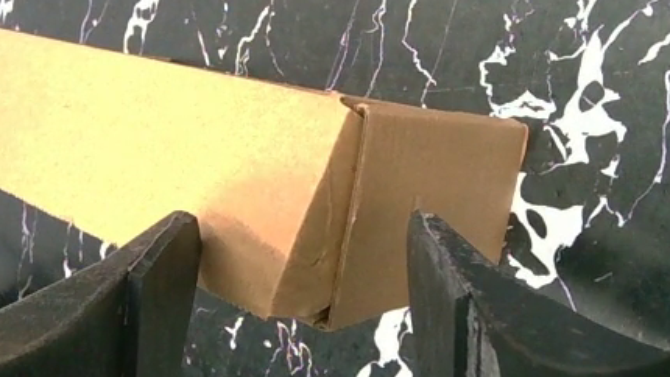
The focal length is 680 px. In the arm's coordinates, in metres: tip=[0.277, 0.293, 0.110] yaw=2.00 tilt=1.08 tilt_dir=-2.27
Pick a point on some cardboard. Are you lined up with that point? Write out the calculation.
Cardboard: pixel (125, 139)
Going straight down, the gripper lands at: (299, 227)
Gap right in the image ≈ -0.053 m
Gap up in the image ≈ 0.022 m
Image right, in the arm's axes = (cos(yaw), sin(yaw)) = (cos(2.00), sin(2.00)) = (-0.416, 0.909)
Image up, in the arm's axes = (-sin(yaw), cos(yaw)) = (-0.909, -0.416)
Move = gap right × image right + gap up × image up = -0.053 × (-0.416, 0.909) + 0.022 × (-0.909, -0.416) = (0.002, -0.057) m
New position = tip + move = (0.277, 0.293) + (0.002, -0.057) = (0.279, 0.236) m
Length of the move = √(0.002² + (-0.057)²) = 0.057 m
Lined up (within 0.02 m)? 0.057 ≥ 0.02, so no
